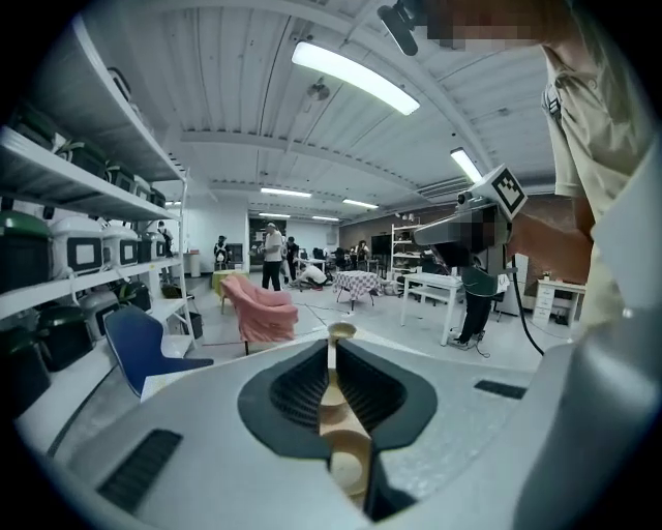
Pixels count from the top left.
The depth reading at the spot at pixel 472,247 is 0.2 meters.
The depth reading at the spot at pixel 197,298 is 2.8 meters.
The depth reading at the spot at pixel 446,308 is 2.7 meters.
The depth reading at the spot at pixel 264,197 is 4.6 meters.
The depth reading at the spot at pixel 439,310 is 2.7 meters.
